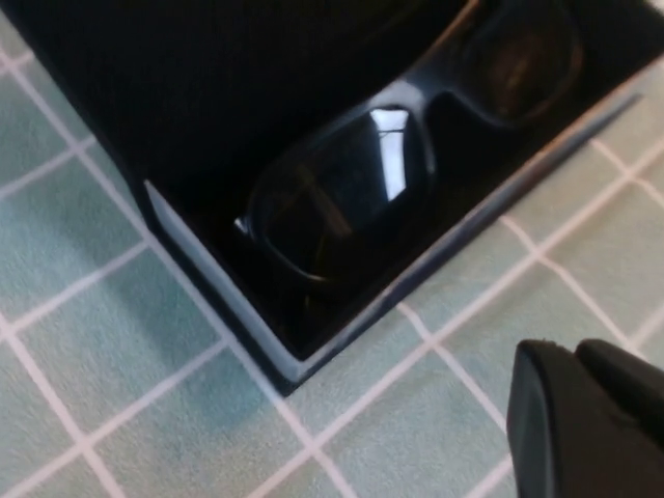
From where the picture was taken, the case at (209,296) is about 17.9 centimetres away.
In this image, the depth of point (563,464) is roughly 6.8 centimetres.
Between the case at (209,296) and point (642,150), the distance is 14.8 centimetres.
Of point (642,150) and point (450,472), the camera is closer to point (450,472).
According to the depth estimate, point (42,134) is 19.2 centimetres from the camera.
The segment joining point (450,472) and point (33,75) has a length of 17.3 centimetres.
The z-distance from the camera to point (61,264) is 17.9 centimetres.
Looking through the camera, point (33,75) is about 19.9 centimetres away.
